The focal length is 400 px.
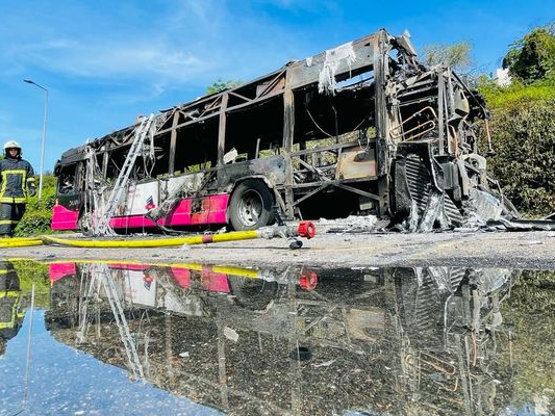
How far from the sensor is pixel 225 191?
8121 mm

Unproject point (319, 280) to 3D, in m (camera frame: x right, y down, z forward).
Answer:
(0.30, 0.53, 2.95)

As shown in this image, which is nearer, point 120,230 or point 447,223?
point 447,223

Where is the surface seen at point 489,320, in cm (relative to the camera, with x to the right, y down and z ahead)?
(95, 50, 181)

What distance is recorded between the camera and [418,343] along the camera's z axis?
5.03ft

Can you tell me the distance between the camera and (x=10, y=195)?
8.07m

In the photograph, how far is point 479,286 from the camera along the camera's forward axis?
2.50m

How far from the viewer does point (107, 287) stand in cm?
307

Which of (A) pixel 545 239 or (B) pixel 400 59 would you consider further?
(B) pixel 400 59

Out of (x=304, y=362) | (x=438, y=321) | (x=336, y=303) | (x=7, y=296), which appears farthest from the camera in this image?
(x=7, y=296)

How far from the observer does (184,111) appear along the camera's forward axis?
950 centimetres

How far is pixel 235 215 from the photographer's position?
25.6ft

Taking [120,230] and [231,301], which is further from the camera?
[120,230]

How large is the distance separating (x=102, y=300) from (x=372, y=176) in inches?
184

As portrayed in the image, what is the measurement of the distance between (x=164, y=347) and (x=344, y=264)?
216cm

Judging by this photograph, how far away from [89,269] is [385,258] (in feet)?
9.68

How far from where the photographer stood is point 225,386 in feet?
4.14

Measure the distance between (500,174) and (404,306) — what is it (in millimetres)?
10014

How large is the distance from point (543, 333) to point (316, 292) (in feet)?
4.02

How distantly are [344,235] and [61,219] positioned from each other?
9442 mm

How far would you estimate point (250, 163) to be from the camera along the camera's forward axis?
783 cm

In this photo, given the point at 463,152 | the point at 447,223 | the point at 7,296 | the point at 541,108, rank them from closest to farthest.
the point at 7,296
the point at 447,223
the point at 463,152
the point at 541,108

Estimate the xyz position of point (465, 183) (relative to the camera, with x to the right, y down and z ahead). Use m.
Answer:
(2.94, -0.38, 6.33)
